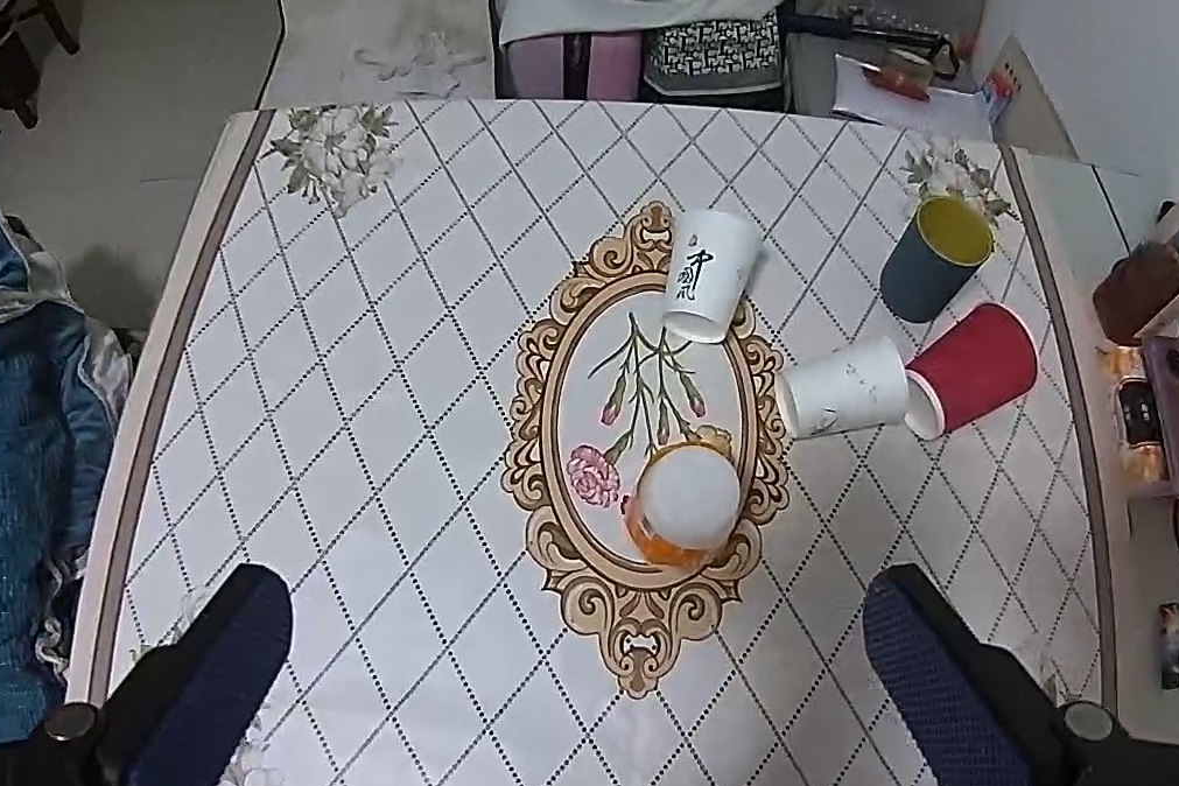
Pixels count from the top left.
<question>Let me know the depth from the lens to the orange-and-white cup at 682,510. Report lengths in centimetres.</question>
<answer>42.2 centimetres</answer>
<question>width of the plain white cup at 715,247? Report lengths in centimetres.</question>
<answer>6.0 centimetres</answer>
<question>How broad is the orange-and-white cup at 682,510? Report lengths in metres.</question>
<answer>0.065 metres</answer>
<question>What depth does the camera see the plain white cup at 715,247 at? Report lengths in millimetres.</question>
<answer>534 millimetres</answer>
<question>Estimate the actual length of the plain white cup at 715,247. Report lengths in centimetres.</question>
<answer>10.2 centimetres</answer>
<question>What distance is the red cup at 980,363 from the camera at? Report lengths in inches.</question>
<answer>19.1 inches</answer>
